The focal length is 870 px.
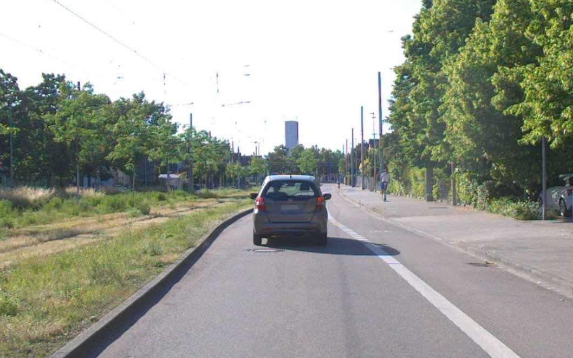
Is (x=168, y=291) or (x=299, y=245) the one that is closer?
(x=168, y=291)

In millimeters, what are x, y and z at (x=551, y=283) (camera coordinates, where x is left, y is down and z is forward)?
(-3872, 1463, 12656)

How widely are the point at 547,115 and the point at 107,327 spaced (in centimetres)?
1367

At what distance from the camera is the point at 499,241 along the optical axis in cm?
1896

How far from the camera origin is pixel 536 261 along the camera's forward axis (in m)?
14.4

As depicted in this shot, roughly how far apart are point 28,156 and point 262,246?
200 feet

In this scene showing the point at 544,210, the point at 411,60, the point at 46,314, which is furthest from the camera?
the point at 411,60

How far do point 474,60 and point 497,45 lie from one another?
942 mm

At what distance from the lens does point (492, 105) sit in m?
28.6

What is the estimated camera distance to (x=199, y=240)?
1879 cm

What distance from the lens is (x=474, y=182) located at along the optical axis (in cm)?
3712

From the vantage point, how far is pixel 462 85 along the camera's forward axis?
29.7m

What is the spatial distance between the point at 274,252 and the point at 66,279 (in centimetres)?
613

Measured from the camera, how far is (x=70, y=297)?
996 centimetres

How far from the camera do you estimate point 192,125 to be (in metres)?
77.7

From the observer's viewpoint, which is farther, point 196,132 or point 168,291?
point 196,132

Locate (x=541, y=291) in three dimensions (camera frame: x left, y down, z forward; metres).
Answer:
(-3.48, 1.46, 11.79)

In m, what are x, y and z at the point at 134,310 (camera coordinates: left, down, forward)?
(1.66, 1.37, 9.64)

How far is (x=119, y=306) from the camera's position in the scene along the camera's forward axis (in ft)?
30.5

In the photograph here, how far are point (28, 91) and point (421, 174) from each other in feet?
123

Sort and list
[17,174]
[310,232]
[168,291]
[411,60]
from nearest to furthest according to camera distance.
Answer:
[168,291]
[310,232]
[411,60]
[17,174]

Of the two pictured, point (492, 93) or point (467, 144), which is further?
point (467, 144)

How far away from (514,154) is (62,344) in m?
23.5
